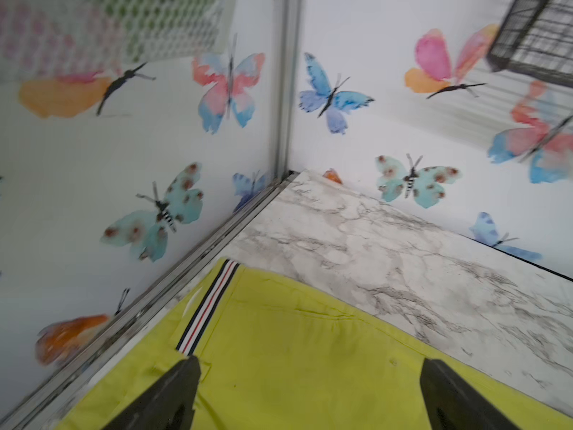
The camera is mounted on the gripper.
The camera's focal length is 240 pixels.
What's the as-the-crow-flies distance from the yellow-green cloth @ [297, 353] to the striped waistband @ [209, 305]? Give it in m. approximately 0.119 meters
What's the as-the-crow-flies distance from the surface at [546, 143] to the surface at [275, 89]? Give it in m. approximately 0.466 meters
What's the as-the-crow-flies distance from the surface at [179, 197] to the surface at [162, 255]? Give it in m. approximately 0.087 meters
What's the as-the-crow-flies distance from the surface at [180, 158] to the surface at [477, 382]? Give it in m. approximately 0.485 meters
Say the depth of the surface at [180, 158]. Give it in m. approximately 0.377 meters
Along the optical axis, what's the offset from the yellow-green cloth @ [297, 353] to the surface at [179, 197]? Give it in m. approximately 0.121 meters
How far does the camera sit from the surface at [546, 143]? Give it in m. approximately 0.336 meters
